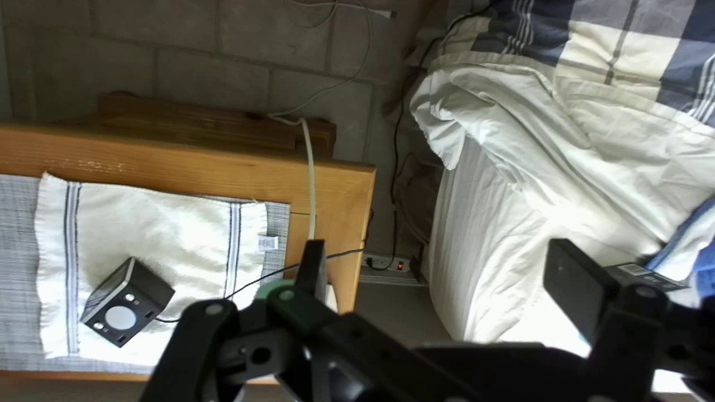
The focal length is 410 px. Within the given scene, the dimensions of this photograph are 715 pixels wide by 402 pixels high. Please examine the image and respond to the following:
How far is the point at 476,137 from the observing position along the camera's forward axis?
732mm

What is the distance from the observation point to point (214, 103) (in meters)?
1.283

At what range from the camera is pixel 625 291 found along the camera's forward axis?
0.117 m

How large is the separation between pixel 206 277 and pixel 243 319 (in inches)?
22.95

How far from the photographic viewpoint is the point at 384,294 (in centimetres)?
134.2

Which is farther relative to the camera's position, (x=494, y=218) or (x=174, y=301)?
(x=494, y=218)

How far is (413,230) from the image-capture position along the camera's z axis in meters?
1.268

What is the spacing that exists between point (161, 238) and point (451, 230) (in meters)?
0.593

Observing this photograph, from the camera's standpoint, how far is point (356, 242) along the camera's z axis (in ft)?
2.224

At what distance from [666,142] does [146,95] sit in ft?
4.307

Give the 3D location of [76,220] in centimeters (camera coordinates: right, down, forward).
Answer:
(-41.0, 2.3, 59.1)

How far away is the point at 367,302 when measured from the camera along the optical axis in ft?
4.186

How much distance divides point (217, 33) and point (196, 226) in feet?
2.713

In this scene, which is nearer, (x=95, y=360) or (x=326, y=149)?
(x=95, y=360)

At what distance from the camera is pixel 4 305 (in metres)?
0.624

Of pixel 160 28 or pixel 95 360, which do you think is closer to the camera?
pixel 95 360

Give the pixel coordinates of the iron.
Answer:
(331, 300)

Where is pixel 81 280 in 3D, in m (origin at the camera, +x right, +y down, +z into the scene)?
(-0.423, 0.116, 0.623)
